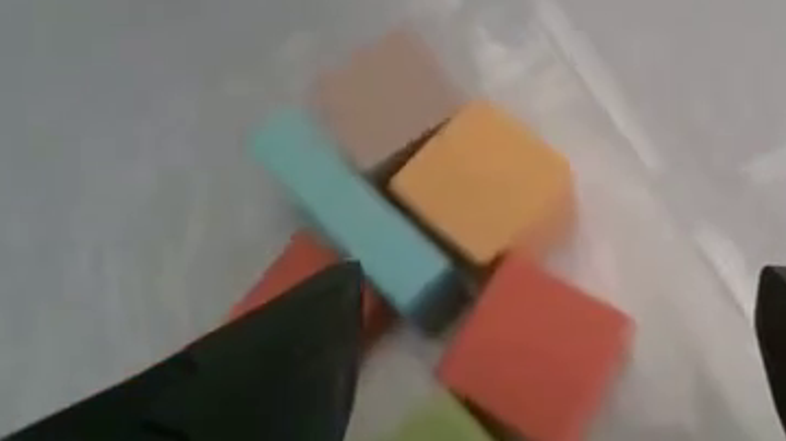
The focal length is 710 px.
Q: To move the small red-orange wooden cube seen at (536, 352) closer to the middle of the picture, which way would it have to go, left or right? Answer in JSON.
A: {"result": "left"}
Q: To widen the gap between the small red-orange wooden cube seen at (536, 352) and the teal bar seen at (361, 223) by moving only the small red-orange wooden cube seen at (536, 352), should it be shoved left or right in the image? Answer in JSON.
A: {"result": "right"}
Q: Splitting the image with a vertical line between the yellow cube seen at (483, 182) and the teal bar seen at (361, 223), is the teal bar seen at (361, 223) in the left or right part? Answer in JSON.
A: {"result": "left"}
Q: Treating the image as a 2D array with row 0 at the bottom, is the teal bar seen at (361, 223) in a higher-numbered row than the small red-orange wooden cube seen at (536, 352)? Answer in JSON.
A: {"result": "yes"}
